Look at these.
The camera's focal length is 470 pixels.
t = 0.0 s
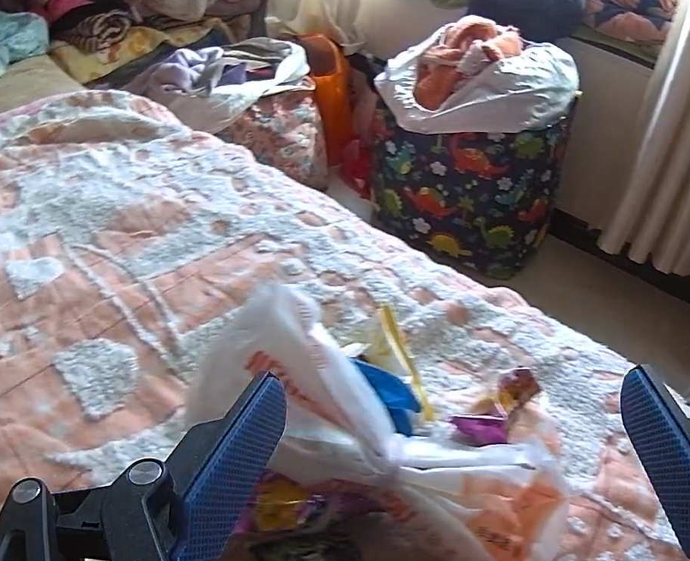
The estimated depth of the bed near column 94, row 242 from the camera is 34 centimetres.
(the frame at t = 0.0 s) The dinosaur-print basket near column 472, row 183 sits 106 centimetres from the camera.
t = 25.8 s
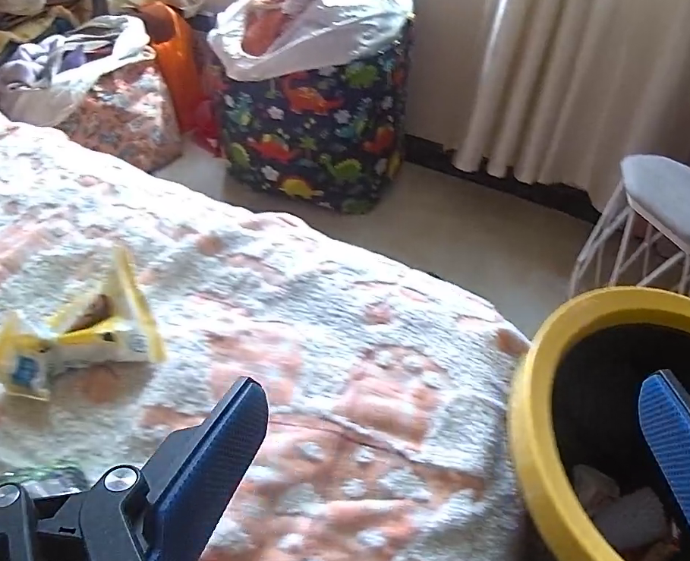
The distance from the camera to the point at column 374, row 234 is 121 centimetres.
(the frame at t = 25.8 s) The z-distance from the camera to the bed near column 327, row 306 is 30 centimetres.
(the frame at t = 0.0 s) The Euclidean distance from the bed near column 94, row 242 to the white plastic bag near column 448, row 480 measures 32 centimetres.
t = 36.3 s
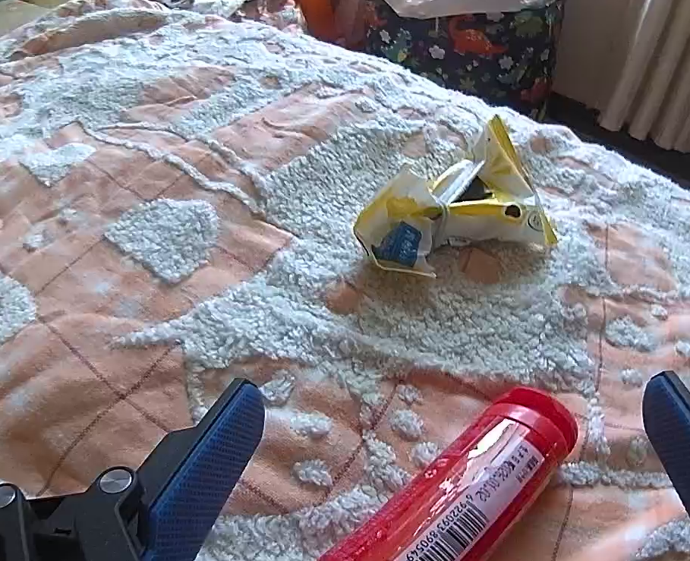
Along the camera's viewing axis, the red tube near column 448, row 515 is 11 centimetres out.
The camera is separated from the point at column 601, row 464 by 14 centimetres.
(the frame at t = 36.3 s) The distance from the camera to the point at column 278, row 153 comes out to 24 centimetres.
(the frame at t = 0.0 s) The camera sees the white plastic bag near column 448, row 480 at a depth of 17 centimetres.
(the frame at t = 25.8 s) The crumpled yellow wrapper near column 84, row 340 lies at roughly 22 centimetres from the camera.
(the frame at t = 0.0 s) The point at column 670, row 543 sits 19 centimetres from the camera.
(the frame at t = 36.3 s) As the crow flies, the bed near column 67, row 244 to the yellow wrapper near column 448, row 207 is 19 centimetres.
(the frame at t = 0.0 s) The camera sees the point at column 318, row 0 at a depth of 141 centimetres.
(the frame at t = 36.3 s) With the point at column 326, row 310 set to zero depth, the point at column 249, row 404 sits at -8 centimetres.
